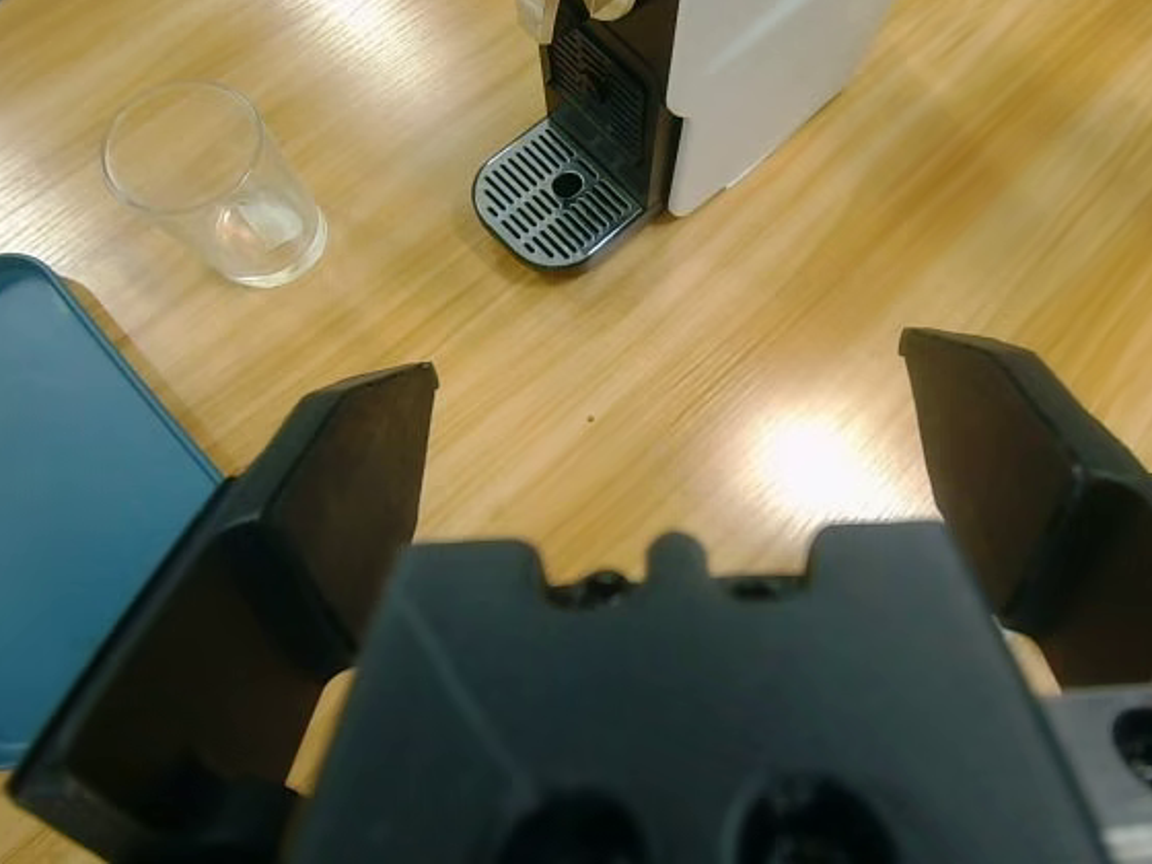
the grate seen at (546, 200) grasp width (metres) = 0.08
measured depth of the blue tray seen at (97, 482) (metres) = 0.31
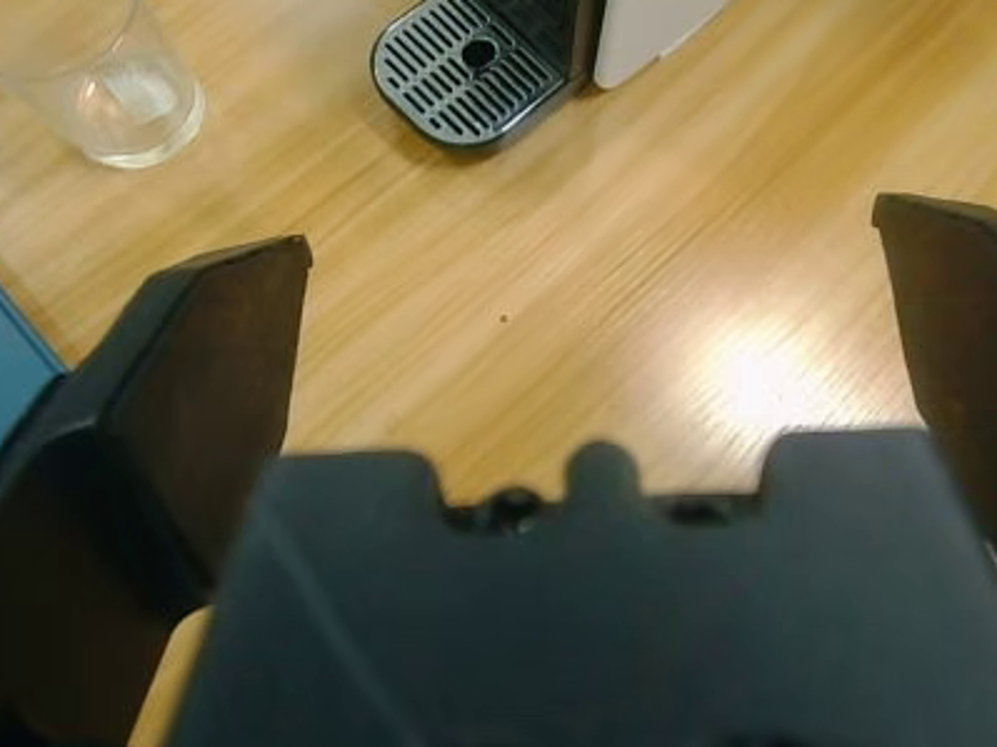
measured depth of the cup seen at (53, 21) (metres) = 0.35
